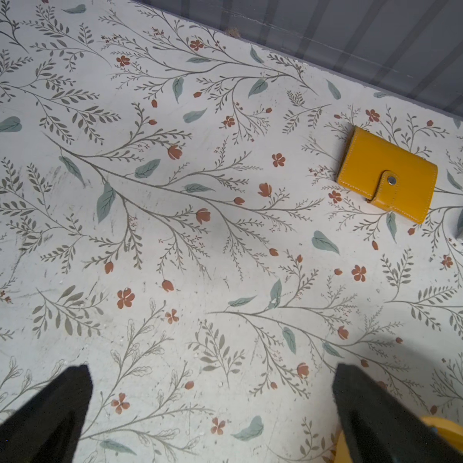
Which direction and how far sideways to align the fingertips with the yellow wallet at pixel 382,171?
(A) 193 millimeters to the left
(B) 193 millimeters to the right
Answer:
(B) 193 millimeters to the right
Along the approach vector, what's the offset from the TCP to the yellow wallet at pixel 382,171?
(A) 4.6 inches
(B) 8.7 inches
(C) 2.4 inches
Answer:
(B) 8.7 inches
